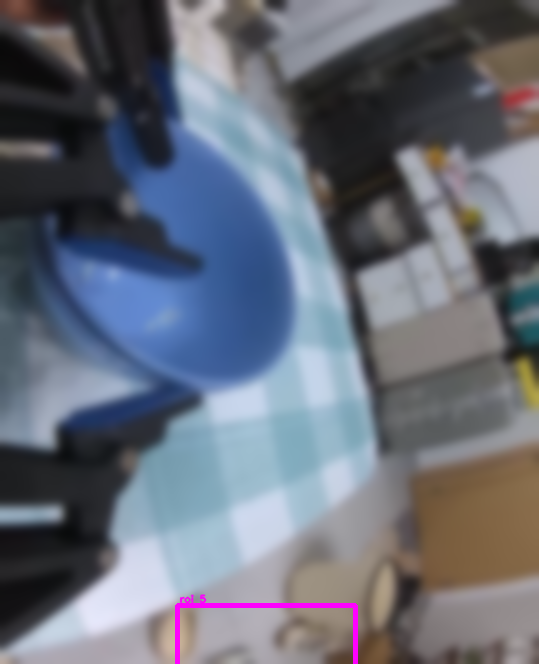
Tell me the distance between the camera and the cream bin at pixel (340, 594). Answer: Approximately 0.75 m.
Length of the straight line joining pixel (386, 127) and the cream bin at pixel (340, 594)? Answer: Approximately 2.56 m.
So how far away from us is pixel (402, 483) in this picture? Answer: Approximately 1.87 m.
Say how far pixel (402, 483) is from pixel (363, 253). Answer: Approximately 1.52 m.
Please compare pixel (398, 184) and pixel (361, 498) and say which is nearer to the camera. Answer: Pixel (361, 498).
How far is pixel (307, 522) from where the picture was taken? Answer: Approximately 0.34 m.
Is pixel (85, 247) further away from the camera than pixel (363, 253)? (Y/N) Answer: N.
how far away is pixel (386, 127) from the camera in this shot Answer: Approximately 1.90 m.
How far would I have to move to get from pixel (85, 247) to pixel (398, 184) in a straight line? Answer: Approximately 2.40 m.
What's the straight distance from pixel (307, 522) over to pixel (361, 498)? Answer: Approximately 1.31 m.
